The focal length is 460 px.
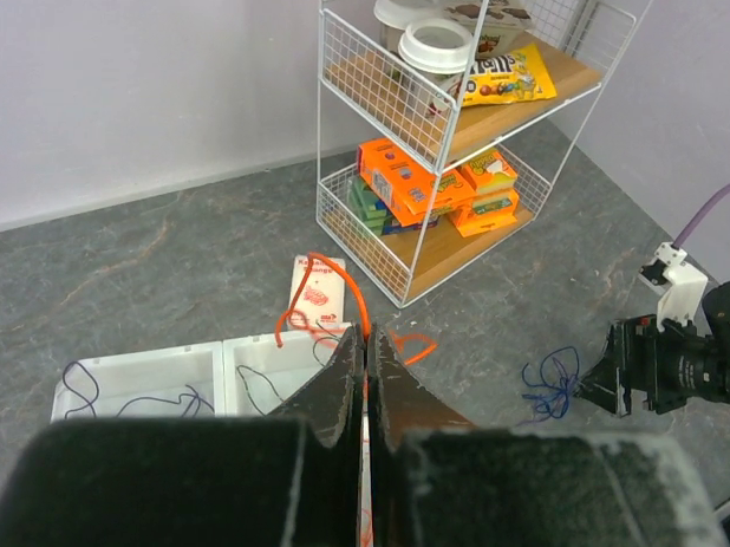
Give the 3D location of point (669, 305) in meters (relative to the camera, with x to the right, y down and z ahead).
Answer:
(0.297, 0.031, 0.442)

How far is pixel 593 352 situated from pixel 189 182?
0.649m

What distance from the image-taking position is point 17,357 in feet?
1.779

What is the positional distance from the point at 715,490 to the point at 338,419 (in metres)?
0.652

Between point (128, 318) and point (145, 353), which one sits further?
point (128, 318)

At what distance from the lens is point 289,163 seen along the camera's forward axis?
0.782m

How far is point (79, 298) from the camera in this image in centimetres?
59.6

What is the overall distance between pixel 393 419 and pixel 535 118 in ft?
1.723

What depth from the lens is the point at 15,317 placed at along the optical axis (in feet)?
1.879

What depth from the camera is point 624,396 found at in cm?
45.6

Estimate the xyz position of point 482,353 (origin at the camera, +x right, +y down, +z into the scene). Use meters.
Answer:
(0.154, 0.106, 0.604)

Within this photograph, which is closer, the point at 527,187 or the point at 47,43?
the point at 47,43

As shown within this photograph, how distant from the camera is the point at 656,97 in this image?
775 mm

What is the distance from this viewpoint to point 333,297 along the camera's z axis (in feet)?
1.970

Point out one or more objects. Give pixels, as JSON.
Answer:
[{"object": "thin orange cable", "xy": [359, 298]}]

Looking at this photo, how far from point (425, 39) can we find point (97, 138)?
1.543 ft

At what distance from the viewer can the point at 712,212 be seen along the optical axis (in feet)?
2.474

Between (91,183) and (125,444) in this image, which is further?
(91,183)
